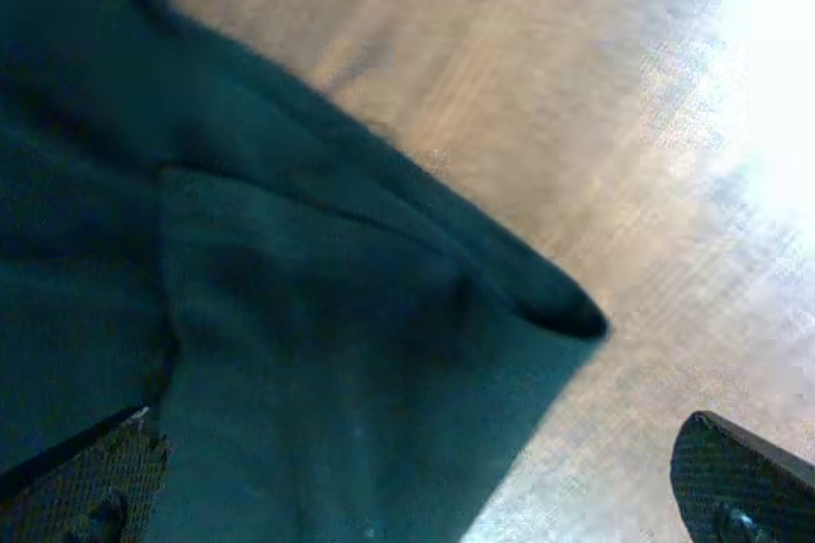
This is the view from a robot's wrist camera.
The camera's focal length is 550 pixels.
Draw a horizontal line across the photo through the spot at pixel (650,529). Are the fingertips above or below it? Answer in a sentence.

The fingertips appear above the spot at pixel (650,529) in the photo.

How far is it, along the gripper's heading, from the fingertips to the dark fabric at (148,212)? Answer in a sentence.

For the fingertips to be even with the dark fabric at (148,212), the arm must advance 0.099 meters.

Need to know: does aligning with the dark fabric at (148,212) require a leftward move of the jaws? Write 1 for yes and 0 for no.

1

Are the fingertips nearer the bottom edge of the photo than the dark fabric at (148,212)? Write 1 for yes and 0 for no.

1.

